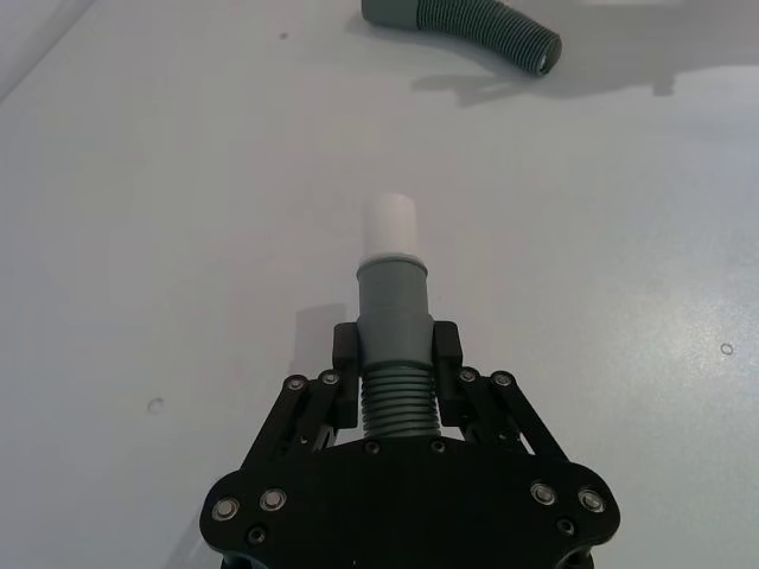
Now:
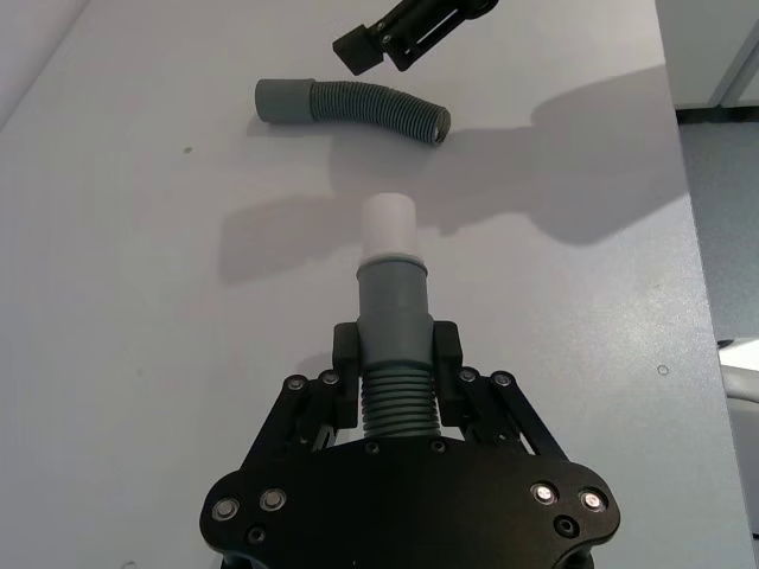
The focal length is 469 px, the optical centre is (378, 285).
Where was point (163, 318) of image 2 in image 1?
[233, 190]
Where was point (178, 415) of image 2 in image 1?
[230, 280]
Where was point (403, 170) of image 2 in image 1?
[499, 96]
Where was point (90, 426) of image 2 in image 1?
[150, 270]
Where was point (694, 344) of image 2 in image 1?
out of view
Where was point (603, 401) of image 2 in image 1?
[653, 364]
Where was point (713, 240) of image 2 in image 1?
out of view
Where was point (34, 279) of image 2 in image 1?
[123, 130]
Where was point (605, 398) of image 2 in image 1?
[656, 362]
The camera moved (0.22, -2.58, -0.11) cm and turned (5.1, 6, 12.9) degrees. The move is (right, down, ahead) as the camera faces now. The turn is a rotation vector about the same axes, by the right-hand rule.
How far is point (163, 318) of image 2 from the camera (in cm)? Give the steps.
In image 1: (233, 190)
Lens distortion: small
With the camera's turn undone = (233, 190) rotated by (-5.1, -6, -12.9) degrees = (166, 271)
Shift in y = 271 - 318 = -47 px
Pixels from centre = 271 - 285 = -14 px
Depth = (focal length * move down - pixels from centre * move ahead) / shift = (469 * (-2.58) - (-14) * (-0.11)) / (-47) = (-1210.02 - 1.54) / (-47) = -1211.56 / (-47) = 25.8 cm
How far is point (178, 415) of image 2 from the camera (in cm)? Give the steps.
In image 1: (230, 280)
Lens distortion: small
With the camera's turn undone = (230, 280) rotated by (-5.1, -6, -12.9) degrees = (181, 363)
Shift in y = 363 - 415 = -52 px
Pixels from centre = 363 - 285 = 78 px
Depth = (focal length * move down - pixels from centre * move ahead) / shift = (469 * (-2.58) - 78 * (-0.11)) / (-52) = (-1210.02 - (-8.58)) / (-52) = -1201.44 / (-52) = 23.1 cm
